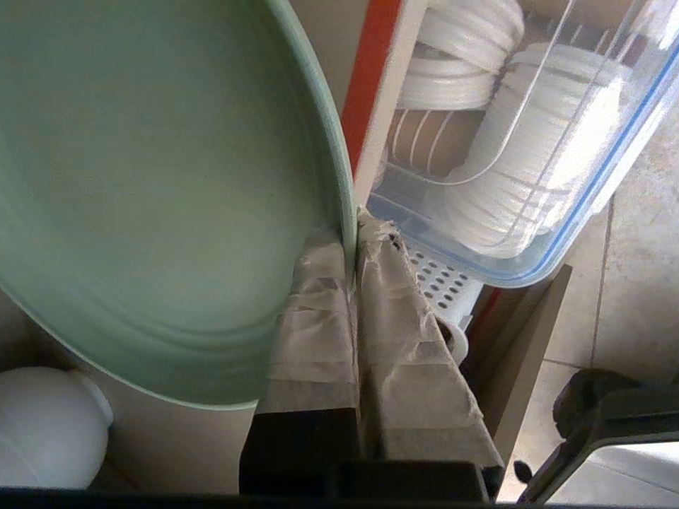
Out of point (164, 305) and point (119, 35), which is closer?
point (119, 35)

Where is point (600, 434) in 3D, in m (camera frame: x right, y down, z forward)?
(0.248, 0.172, 0.441)

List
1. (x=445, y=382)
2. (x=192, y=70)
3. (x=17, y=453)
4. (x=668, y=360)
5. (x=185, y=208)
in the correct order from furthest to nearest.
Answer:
(x=668, y=360), (x=17, y=453), (x=185, y=208), (x=192, y=70), (x=445, y=382)

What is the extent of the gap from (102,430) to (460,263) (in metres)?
0.31

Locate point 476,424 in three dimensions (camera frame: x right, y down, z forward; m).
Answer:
(0.021, 0.027, 0.072)

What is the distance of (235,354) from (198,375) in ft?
0.06

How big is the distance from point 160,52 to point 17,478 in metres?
0.28

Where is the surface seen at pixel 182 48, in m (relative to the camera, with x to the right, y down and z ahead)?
(-0.048, -0.063, 0.135)

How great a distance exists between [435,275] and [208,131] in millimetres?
368

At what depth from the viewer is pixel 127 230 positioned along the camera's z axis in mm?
193

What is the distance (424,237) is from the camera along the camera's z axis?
1.236 feet

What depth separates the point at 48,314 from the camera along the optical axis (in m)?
0.20

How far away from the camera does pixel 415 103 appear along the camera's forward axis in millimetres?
342

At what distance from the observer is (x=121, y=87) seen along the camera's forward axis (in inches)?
6.15

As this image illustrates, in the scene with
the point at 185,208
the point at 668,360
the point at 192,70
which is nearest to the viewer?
the point at 192,70

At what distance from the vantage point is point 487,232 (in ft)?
1.13

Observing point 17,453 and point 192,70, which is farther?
point 17,453

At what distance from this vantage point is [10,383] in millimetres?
307

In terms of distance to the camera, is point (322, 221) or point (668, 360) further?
point (668, 360)

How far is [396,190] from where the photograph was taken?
39.2cm

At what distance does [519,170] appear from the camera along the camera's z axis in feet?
1.05

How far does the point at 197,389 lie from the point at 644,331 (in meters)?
0.63

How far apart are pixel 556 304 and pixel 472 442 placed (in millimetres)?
471
